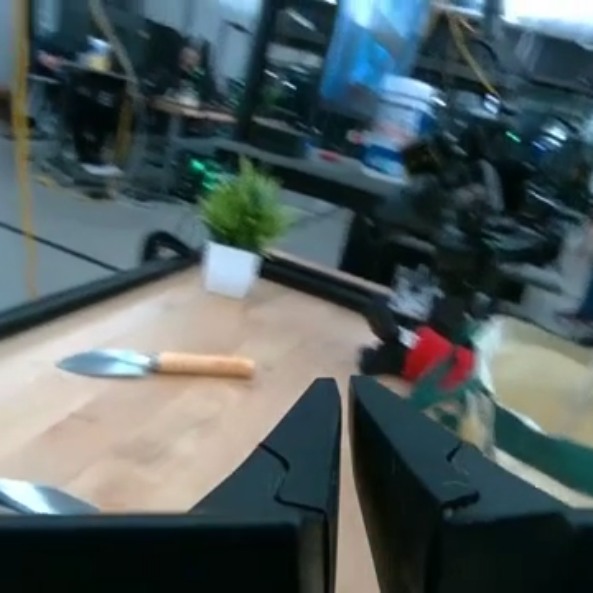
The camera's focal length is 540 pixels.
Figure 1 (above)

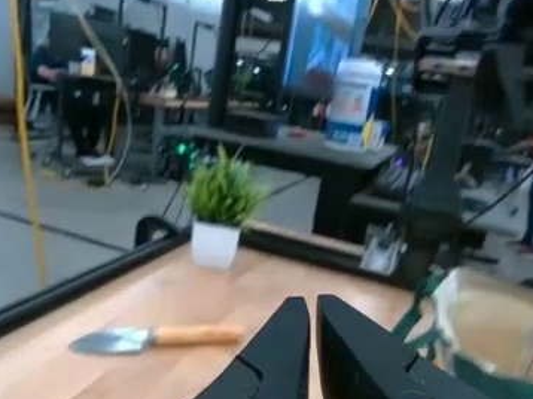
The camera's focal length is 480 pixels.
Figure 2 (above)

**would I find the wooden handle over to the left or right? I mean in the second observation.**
left

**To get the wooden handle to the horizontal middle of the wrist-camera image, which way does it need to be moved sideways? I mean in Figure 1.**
right

